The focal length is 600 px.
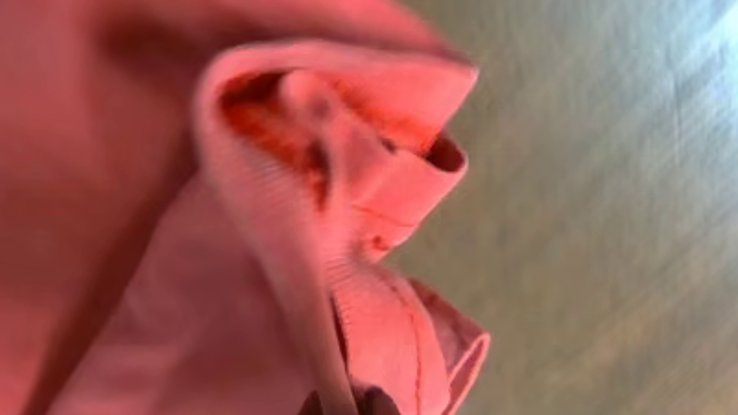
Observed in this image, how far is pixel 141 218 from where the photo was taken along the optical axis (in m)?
0.133

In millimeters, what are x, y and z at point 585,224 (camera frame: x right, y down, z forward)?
(48, 4, 136)

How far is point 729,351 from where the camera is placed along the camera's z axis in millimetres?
152

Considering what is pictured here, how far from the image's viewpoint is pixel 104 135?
125 mm

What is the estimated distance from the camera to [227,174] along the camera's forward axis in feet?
0.392

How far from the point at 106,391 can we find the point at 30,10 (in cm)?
9.5

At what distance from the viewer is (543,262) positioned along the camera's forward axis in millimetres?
140

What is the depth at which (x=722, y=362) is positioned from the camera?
15.4 centimetres

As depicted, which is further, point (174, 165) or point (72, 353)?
point (72, 353)

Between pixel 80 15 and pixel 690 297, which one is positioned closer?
pixel 80 15

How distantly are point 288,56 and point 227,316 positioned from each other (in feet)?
0.202

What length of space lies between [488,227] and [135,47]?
84 mm

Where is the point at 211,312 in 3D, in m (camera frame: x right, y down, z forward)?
(-0.037, 0.024, 0.138)

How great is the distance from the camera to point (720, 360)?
0.153 meters

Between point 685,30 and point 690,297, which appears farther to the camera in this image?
point 690,297

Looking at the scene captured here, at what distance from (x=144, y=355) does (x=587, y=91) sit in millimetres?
119

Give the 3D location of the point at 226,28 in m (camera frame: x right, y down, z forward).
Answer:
(-0.028, -0.035, 0.115)

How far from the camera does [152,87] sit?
12.1cm

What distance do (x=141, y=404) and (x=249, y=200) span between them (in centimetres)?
7.2

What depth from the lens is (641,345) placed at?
0.151 m

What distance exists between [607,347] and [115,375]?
125mm
